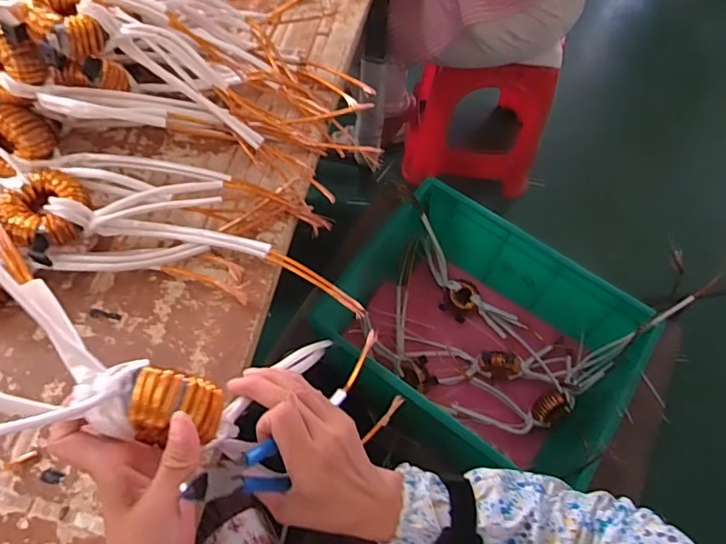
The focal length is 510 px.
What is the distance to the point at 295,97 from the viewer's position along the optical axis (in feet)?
2.10

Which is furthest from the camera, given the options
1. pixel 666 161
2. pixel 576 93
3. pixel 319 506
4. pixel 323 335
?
pixel 576 93

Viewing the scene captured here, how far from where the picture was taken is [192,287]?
1.745 feet

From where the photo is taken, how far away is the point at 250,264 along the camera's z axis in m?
0.55

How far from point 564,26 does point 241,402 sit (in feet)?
3.48

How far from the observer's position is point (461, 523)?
1.277 feet

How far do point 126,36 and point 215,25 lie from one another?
144 millimetres

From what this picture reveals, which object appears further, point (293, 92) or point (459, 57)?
point (459, 57)

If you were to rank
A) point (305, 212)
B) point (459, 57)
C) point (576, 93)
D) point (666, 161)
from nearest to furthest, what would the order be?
point (305, 212) < point (459, 57) < point (666, 161) < point (576, 93)

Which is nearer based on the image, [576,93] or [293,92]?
[293,92]

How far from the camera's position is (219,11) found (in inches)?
24.95

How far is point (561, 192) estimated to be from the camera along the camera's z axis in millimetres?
2034

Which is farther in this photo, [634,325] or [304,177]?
[634,325]

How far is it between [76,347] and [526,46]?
102.7 cm

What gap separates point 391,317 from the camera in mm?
1101

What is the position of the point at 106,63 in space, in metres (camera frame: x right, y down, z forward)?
(-0.286, -0.233, 0.573)

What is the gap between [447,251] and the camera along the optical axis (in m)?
1.16

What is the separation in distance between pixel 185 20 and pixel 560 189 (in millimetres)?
1711

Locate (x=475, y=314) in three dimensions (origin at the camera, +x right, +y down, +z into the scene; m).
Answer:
(0.243, 0.092, 1.103)

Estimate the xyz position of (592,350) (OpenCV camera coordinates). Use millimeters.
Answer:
(447, 152, 999)

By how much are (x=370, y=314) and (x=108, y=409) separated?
0.80 meters

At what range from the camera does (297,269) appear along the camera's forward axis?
1.731 ft

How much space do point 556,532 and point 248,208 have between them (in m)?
0.43
